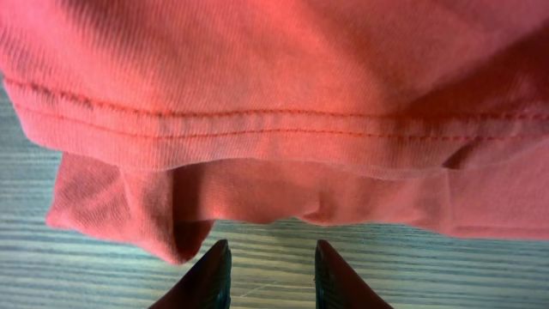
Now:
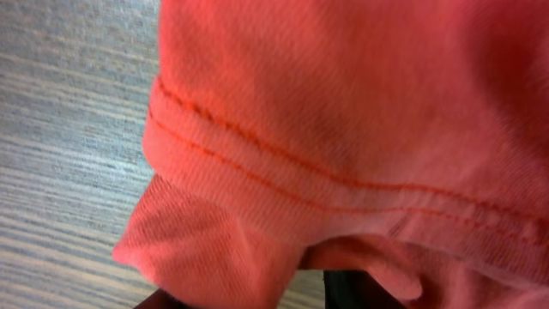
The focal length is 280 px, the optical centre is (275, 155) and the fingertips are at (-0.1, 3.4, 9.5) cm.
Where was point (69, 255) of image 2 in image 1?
[50, 243]
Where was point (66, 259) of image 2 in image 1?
[50, 247]
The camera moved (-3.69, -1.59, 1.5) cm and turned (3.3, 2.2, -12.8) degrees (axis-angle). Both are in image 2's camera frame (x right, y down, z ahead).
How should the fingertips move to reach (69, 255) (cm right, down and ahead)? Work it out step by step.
In image 1: (50, 243)
Lens distortion: small
Without the rotation = (50, 243) rotated by (-3.3, -2.2, 12.8) degrees = (12, 208)
Shift in x = 12 - 69 = -57 px
Pixels from centre = 12 - 275 = -263 px
Depth = (focal length * move right - pixels from centre * move ahead) / shift = (280 * (-3.69) - (-263) * 1.5) / (-57) = (-1033.2 - (-394.5)) / (-57) = -638.7 / (-57) = 11.2 cm
Right of the camera: about -8.4 cm
Down from the camera: about 4.1 cm
Offset = (right, down, depth) - fingertips = (-8.4, 4.1, 11.2) - (-0.1, 3.4, 9.5) = (-8.3, 0.7, 1.7) cm
Between the fingers? no
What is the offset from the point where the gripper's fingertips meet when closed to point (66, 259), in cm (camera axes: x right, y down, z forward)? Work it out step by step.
In image 1: (50, 247)
Lens distortion: small
Without the rotation = (50, 247) rotated by (-3.3, -2.2, 12.8) degrees = (10, 212)
Shift in x = 10 - 66 = -56 px
Pixels from centre = 10 - 275 = -265 px
Depth = (focal length * move right - pixels from centre * move ahead) / shift = (280 * (-3.69) - (-265) * 1.5) / (-56) = (-1033.2 - (-397.5)) / (-56) = -635.7 / (-56) = 11.4 cm
Right of the camera: about -8.7 cm
Down from the camera: about 4.3 cm
Offset = (right, down, depth) - fingertips = (-8.7, 4.3, 11.4) - (-0.1, 3.4, 9.5) = (-8.6, 0.9, 1.9) cm
Between the fingers? no
